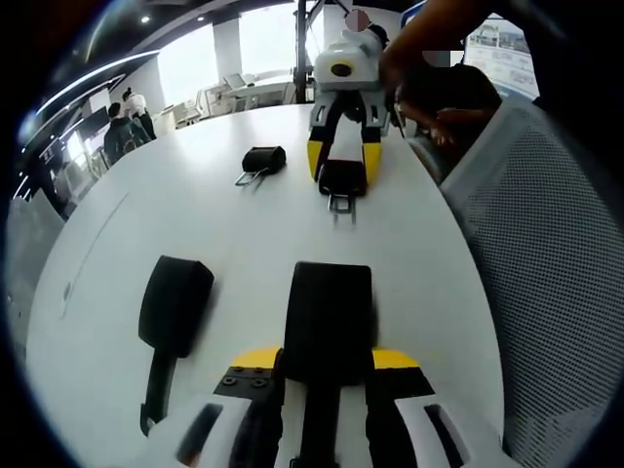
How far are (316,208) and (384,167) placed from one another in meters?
0.13

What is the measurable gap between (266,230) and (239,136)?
0.944 feet

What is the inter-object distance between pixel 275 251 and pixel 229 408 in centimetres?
13.2

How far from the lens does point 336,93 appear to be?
0.21 metres

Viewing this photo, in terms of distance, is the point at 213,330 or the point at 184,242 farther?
the point at 184,242

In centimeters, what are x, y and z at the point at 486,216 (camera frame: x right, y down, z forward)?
(18.3, -3.6, 17.3)

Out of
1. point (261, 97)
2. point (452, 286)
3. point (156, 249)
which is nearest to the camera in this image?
point (452, 286)

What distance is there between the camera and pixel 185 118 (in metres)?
2.61

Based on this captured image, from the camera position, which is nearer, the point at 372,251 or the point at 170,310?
the point at 170,310

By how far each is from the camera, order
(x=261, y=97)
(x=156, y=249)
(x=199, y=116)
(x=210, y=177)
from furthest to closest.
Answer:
(x=199, y=116) → (x=261, y=97) → (x=210, y=177) → (x=156, y=249)

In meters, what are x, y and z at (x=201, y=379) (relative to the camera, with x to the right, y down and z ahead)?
(-0.083, 0.091, 0.104)

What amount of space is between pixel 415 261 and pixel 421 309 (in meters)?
0.04

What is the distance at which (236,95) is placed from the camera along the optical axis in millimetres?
1425

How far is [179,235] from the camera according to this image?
18.6 cm

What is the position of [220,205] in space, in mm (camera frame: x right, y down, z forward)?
(-114, -50, 212)

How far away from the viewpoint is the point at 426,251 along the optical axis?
16.8 centimetres

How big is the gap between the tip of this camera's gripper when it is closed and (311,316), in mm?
29

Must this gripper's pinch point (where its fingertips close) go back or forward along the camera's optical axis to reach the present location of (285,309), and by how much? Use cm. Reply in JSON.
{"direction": "forward", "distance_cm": 2.4}

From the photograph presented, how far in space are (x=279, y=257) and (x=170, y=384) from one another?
0.14 metres

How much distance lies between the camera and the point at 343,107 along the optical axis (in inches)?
9.33

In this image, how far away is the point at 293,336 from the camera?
0.319 ft

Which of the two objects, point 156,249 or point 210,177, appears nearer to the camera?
point 156,249

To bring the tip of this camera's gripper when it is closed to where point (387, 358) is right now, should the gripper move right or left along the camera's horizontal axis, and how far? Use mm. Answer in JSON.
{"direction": "right", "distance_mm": 29}

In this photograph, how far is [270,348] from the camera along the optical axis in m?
0.10

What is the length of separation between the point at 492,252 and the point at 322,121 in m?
0.25

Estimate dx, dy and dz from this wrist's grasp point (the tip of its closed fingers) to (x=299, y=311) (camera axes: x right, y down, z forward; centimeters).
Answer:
(-1.5, -2.6, -1.1)

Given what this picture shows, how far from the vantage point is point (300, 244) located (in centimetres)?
17.5
